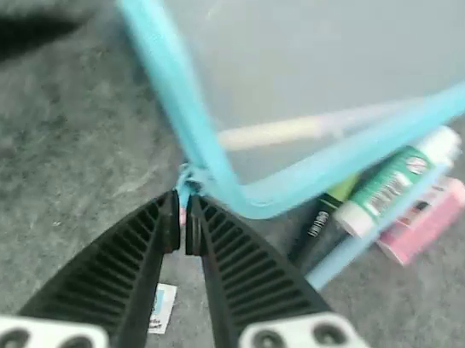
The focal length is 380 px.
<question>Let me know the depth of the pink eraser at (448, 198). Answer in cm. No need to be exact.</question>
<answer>23</answer>
